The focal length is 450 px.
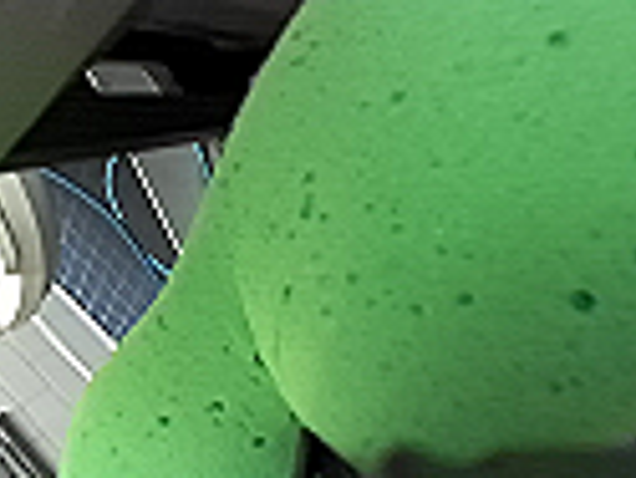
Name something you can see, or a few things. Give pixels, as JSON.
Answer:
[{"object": "sponge", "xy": [460, 190]}]

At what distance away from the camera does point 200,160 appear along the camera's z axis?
18.88 inches

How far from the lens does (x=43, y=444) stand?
34.68 inches

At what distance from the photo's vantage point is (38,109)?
0.348ft

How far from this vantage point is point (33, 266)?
541 millimetres

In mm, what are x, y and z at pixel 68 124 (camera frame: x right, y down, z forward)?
(-74, -34, 125)

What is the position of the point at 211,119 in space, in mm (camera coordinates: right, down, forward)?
(-46, -52, 188)

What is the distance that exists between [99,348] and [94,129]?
1097mm

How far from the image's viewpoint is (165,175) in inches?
19.76

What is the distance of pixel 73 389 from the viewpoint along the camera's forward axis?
986mm

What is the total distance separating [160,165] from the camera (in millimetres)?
502

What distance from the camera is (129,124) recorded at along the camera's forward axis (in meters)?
0.146
